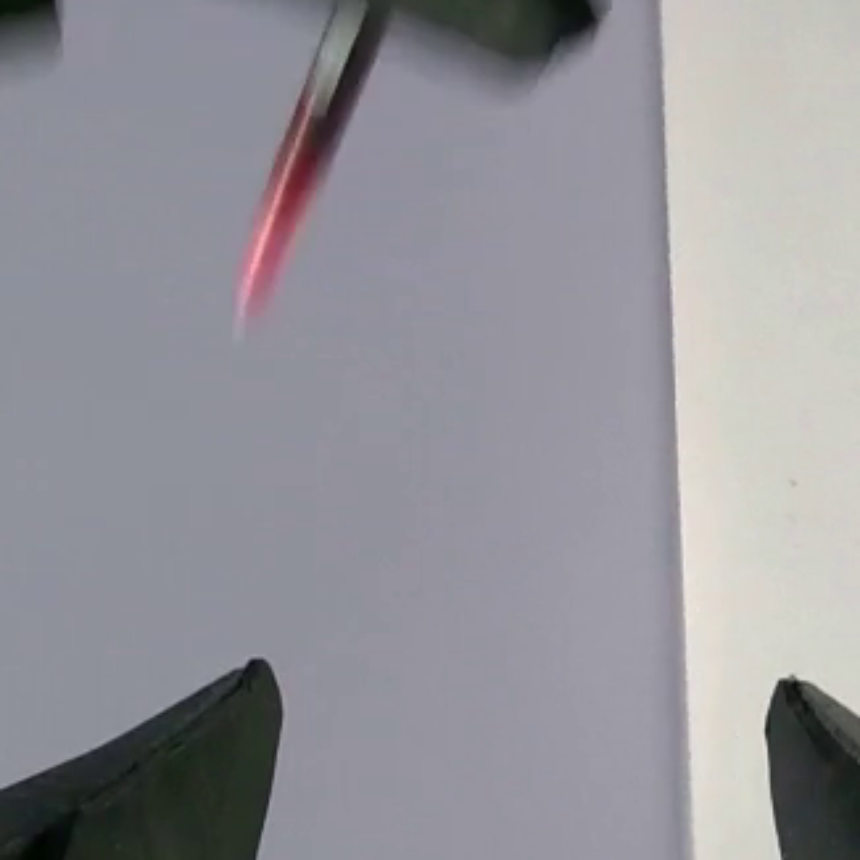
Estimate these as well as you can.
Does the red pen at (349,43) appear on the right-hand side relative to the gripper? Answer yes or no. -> no
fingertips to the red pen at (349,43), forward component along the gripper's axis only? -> roughly 10 centimeters
